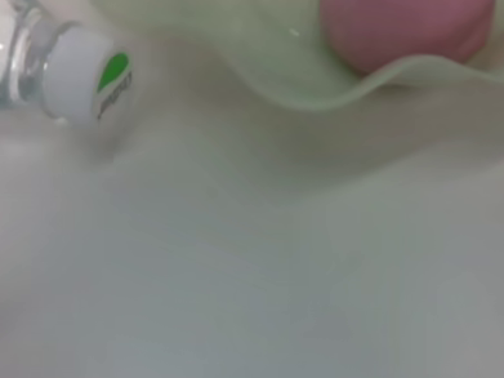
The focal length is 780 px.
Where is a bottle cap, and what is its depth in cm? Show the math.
Location: (88, 76)
Opposite edges: (72, 124), (107, 37)
Span in pixels = sqrt((107 - 72)**2 + (124 - 37)**2) = 94 px
True span ~ 3.2 cm
Distance = focal length * true span / span in pixels = 780 * 3.2 / 94 = 26.6 cm
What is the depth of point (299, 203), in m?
0.284
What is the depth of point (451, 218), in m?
0.280
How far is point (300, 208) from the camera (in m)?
0.283
